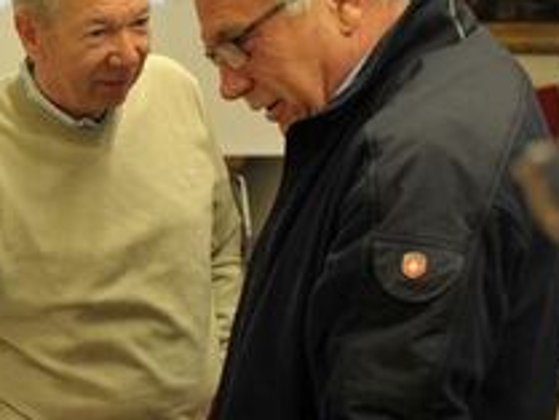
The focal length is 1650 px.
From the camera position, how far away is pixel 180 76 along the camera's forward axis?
257cm

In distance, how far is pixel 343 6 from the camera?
1919mm

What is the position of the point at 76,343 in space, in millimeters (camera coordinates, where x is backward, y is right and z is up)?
(-2363, -291, -192)

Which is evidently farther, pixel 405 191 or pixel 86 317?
pixel 86 317

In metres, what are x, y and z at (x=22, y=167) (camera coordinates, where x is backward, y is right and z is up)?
(-2.35, -0.37, 0.06)

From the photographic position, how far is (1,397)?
2412 mm

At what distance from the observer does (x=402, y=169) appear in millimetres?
1710

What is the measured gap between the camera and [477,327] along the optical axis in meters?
1.72

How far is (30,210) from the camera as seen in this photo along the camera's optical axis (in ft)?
7.68

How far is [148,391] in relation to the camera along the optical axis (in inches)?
93.5

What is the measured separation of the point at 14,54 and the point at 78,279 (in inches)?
187

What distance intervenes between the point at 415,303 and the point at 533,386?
259 millimetres

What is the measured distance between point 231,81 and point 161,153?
441 millimetres

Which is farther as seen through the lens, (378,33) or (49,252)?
(49,252)

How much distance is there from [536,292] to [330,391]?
0.86 ft

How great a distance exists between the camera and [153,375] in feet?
7.81

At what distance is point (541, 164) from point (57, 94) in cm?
168

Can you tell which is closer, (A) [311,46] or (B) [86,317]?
(A) [311,46]

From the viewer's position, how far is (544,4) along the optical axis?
328 inches

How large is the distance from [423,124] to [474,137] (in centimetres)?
5

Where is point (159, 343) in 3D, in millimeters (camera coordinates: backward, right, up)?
(-2411, -175, -195)
